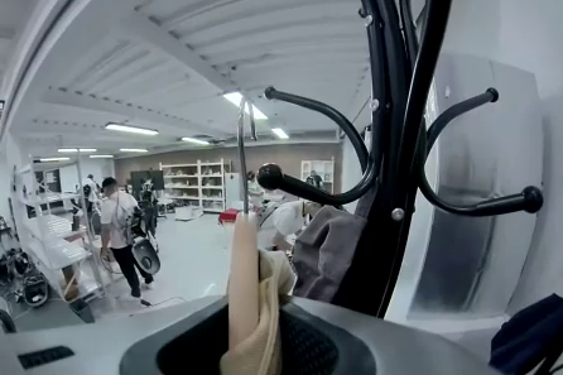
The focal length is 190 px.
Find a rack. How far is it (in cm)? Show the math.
Location: (192, 184)
Opposite edges: (192, 163), (195, 207)
Size in the image = sqrt((195 - 192)^2 + (207 - 163)^2) = 44 px
True size: about 124.3 cm
Distance = focal length * true size / size in the image = 190 * 124.3 / 44 = 536.8 cm
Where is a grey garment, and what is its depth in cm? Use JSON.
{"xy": [326, 245], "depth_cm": 21.5}
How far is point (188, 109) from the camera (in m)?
3.469
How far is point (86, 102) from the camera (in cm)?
217.6
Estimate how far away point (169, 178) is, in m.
5.103
